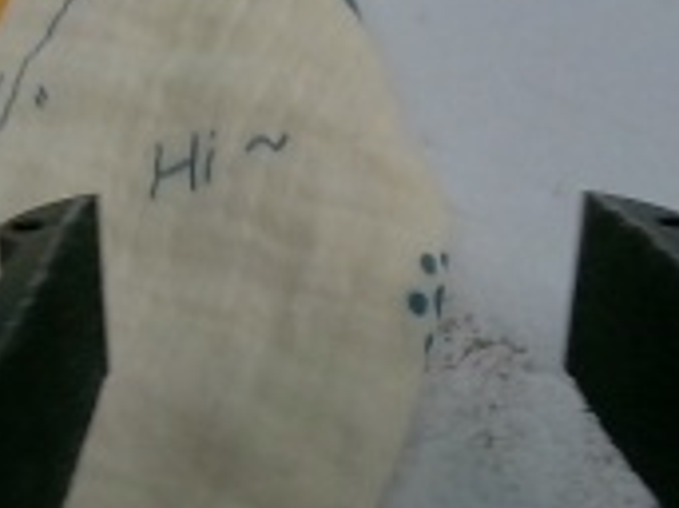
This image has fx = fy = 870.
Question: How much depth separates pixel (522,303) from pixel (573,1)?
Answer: 3.7 cm

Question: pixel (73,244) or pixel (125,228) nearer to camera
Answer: pixel (73,244)

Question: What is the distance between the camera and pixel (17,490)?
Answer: 6.9 cm

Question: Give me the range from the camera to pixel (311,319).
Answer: 12.6 cm

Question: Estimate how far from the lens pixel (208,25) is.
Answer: 16.7 cm

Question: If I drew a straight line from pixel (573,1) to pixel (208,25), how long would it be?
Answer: 7.6 cm

